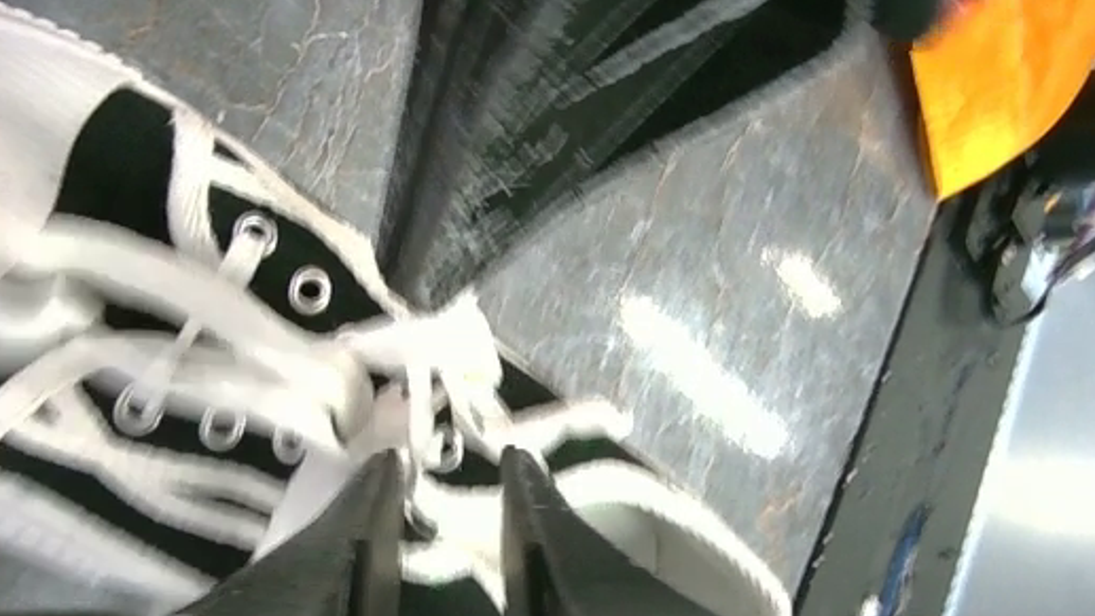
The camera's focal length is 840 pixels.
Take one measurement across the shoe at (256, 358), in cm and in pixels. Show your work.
Actual size ≈ 8.9 cm
Edge pixels: (102, 583), (346, 227)
Size in the image = √((346 - 102)² + (583 - 227)²) = 432 px
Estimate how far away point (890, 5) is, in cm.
11.9
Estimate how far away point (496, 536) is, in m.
0.179
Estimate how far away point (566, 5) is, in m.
0.098
